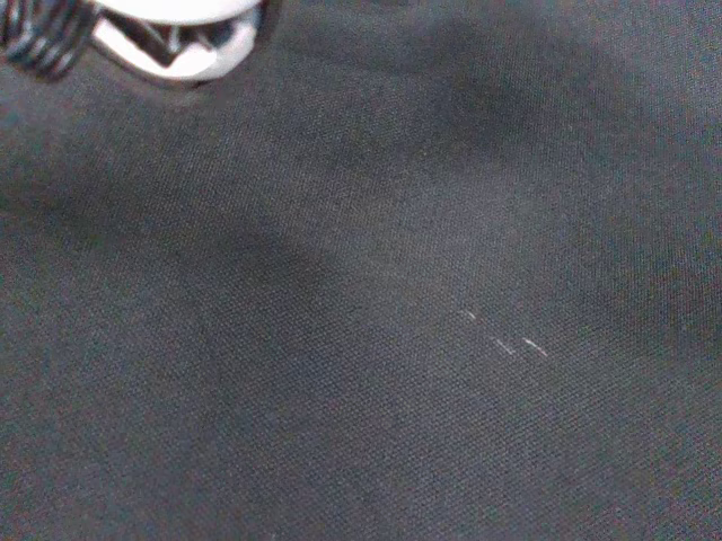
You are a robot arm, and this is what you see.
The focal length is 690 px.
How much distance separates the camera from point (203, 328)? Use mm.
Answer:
133 millimeters
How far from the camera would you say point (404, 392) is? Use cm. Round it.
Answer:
13 centimeters
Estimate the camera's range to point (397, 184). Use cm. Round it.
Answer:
15 centimeters
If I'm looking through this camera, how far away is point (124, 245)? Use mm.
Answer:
138 millimeters
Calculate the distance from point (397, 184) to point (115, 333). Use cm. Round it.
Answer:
7 centimeters
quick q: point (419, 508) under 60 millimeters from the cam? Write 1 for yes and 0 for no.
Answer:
0
